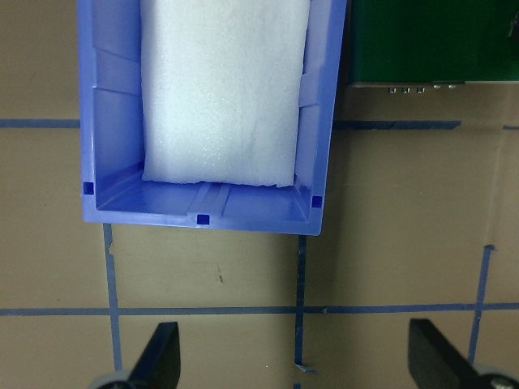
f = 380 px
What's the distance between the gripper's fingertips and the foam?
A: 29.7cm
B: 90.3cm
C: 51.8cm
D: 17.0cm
A
